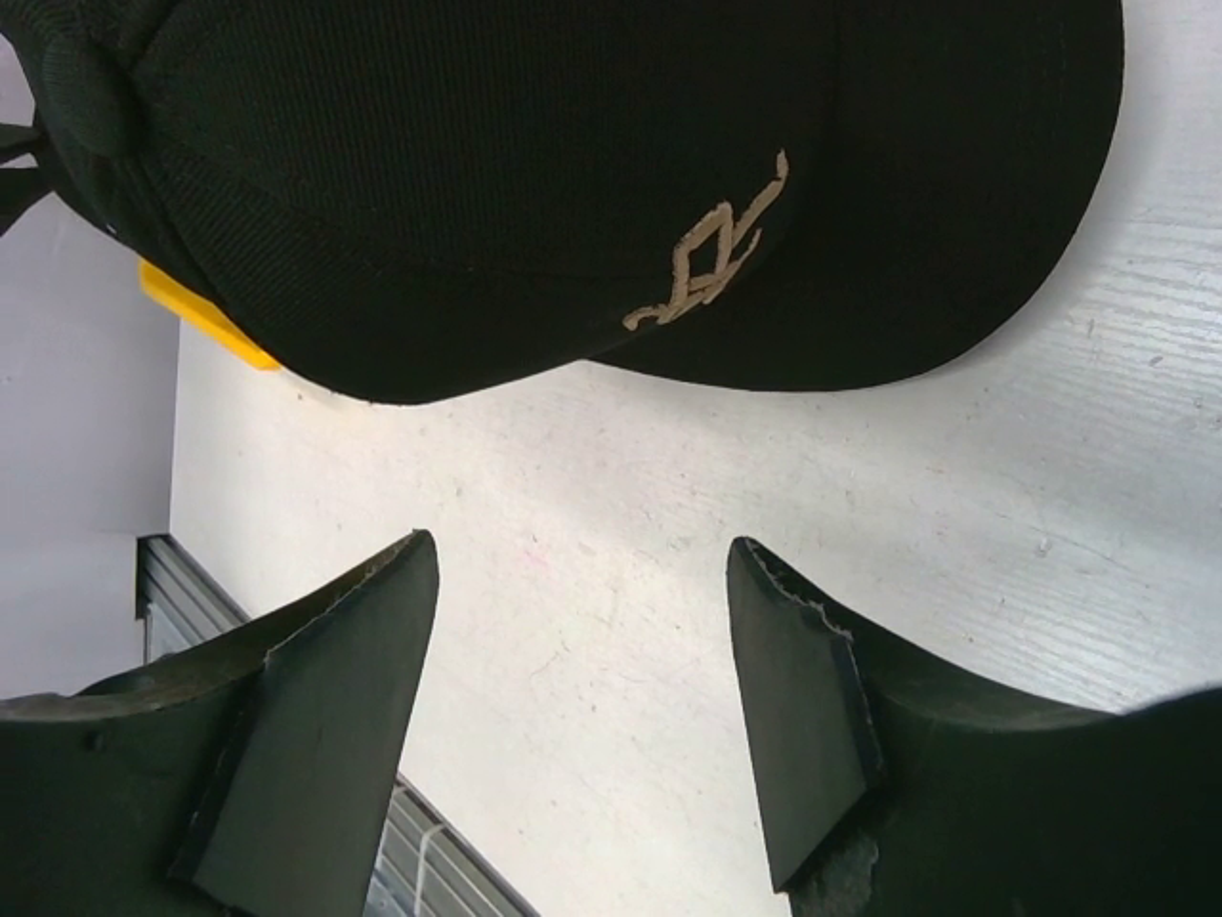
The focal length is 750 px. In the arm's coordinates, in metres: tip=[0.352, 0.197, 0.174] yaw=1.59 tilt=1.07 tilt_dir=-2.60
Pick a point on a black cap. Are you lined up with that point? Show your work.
Black cap: at (434, 199)
Going straight down, the gripper lands at: (890, 511)
Gap right in the image ≈ 0.004 m
Gap up in the image ≈ 0.060 m
Image right, in the arm's axes = (cos(yaw), sin(yaw)) = (cos(1.59), sin(1.59)) = (-0.019, 1.000)
Image up, in the arm's axes = (-sin(yaw), cos(yaw)) = (-1.000, -0.019)
Move = gap right × image right + gap up × image up = 0.004 × (-0.019, 1.000) + 0.060 × (-1.000, -0.019) = (-0.060, 0.003) m
Target = tip + move = (0.352, 0.197) + (-0.060, 0.003) = (0.292, 0.200) m
Distance to move = √((-0.060)² + 0.003²) = 0.060 m
Lined up (within 0.02 m)? 0.060 ≥ 0.02, so no
